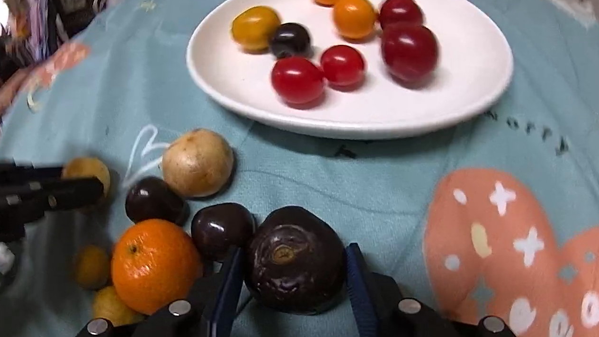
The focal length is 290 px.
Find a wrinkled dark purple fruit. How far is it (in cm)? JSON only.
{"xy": [294, 264], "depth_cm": 11.0}
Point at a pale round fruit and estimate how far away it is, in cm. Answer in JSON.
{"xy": [198, 162], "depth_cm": 14.4}
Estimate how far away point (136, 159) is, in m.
0.185
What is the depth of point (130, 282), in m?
0.103
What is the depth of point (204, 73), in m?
0.183
